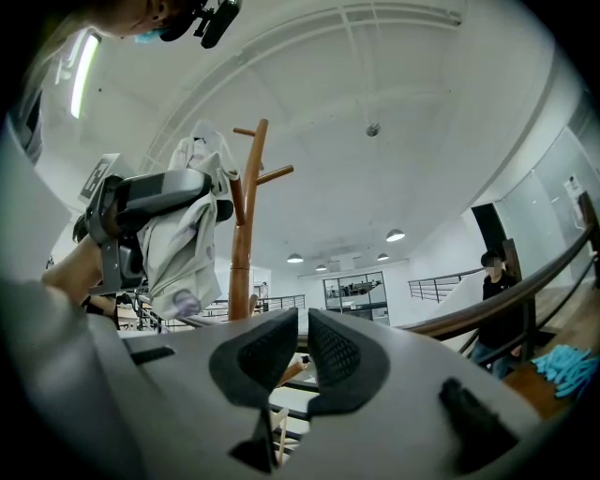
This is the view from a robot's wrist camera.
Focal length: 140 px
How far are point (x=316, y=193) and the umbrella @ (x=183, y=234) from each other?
11.9 feet
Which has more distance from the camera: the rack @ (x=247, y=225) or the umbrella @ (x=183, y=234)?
the rack
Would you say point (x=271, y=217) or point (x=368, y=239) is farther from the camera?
point (x=368, y=239)
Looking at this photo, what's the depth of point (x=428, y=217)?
13.7 feet
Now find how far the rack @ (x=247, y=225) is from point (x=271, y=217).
13.6 feet
